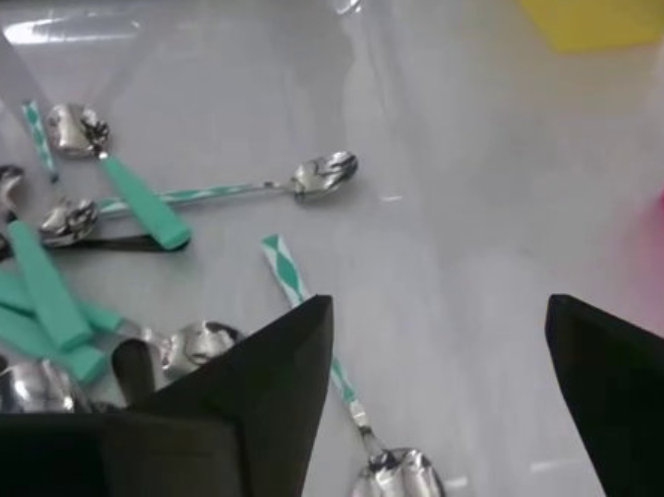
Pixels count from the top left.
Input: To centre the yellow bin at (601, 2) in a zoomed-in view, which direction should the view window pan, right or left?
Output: right
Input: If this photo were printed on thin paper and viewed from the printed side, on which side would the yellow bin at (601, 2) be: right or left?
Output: right
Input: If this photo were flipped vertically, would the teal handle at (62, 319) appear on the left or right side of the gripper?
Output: left
